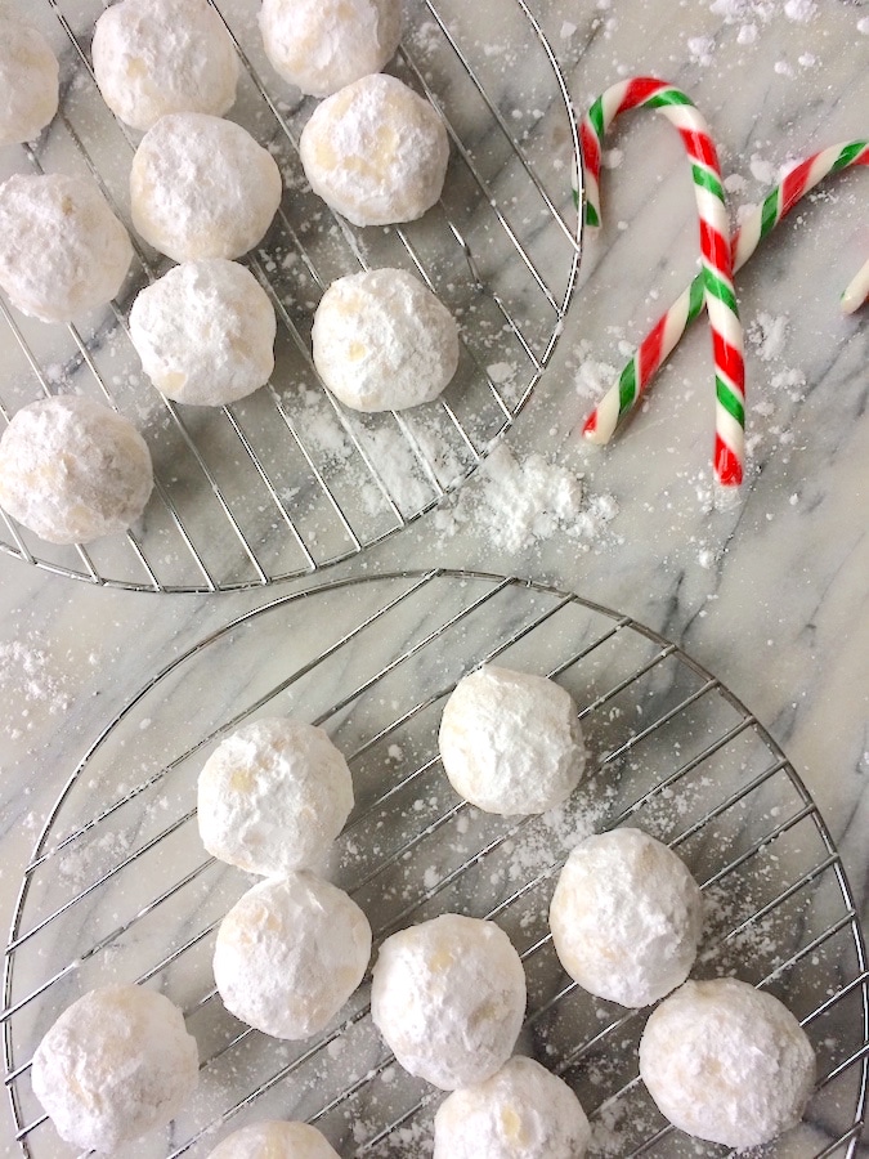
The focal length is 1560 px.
**what is distance between the spot at 368,249 and the striped candy cane @ 708,251
Give it in cm.**
9.7

**What's the distance to the striped candy cane @ 708,251 from the camera position? Give it in cm.**
43.6

**Is the snowball cookie @ 449,998 nearer than 20 cm to the camera or not?**
no

